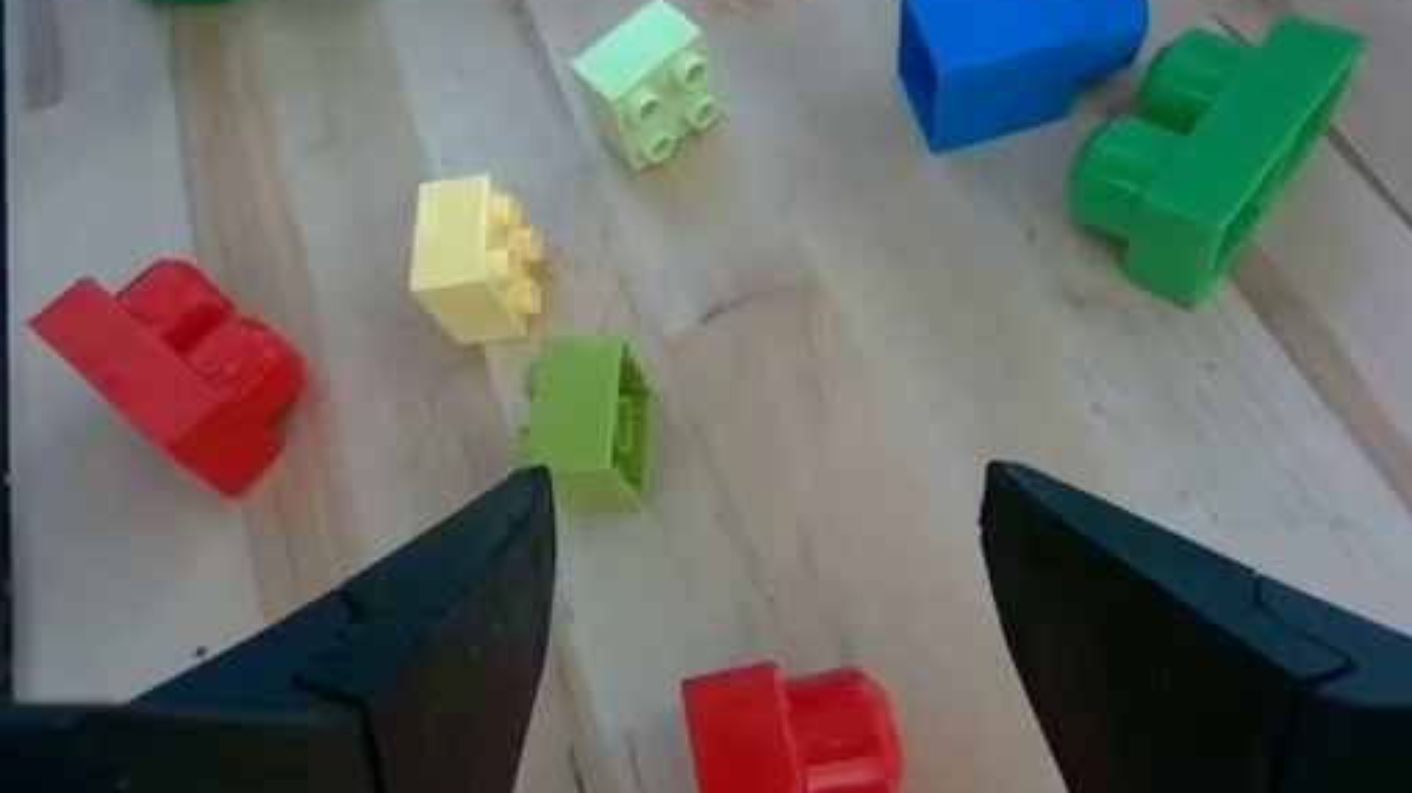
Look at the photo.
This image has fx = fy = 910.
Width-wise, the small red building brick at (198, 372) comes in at 41mm.
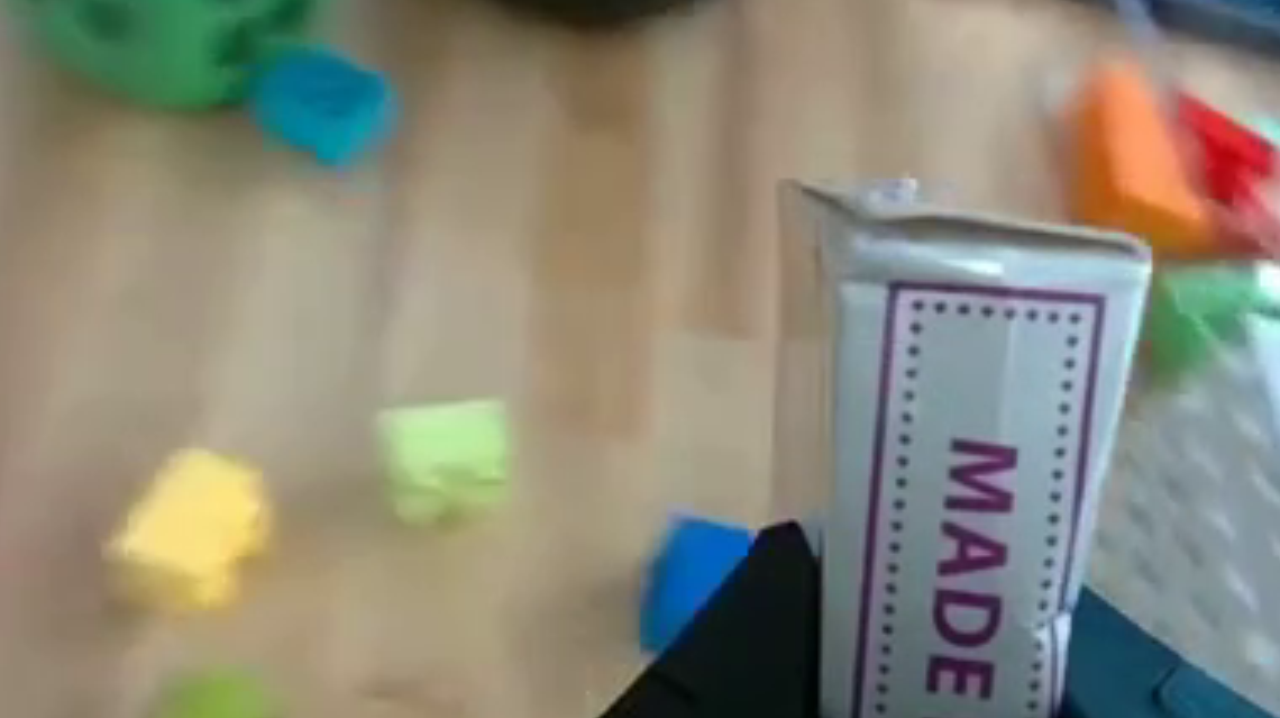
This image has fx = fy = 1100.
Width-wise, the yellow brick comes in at 27mm.
